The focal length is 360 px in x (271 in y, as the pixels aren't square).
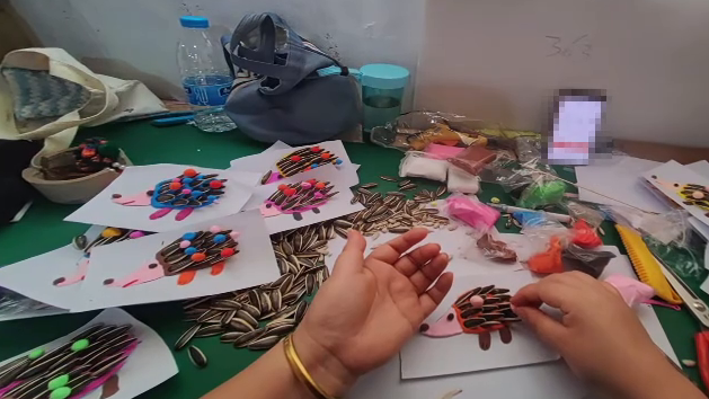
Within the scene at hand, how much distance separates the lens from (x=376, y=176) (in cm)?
54.0

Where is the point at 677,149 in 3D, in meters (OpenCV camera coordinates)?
(0.561, -0.100, 0.510)

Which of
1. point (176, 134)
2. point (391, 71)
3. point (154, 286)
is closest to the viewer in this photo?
point (154, 286)

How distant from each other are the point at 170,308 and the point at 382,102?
0.396m

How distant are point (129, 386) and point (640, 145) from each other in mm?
736

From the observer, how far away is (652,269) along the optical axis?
0.385 meters

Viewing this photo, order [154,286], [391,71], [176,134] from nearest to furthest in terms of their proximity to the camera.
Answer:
[154,286]
[391,71]
[176,134]

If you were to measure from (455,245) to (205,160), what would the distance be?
42.8 centimetres

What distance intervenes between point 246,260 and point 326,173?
0.531 ft

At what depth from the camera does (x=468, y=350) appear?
1.201ft

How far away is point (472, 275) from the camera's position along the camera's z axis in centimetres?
42.4

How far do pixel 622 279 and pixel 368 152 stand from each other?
1.388 ft

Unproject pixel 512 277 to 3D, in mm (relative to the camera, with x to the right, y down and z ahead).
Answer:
(178, 117, 413)

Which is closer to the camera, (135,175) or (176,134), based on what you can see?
(135,175)

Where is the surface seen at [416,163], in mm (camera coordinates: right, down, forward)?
(90, -69, 531)

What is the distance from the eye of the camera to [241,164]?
53.7 cm

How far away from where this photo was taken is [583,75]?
0.455 meters

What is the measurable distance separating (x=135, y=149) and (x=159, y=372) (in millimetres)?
444

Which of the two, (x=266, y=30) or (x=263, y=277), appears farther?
(x=266, y=30)

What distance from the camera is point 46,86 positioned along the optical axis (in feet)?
2.018

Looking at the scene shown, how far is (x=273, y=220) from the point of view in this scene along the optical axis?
476 mm

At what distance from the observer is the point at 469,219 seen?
46.9 cm
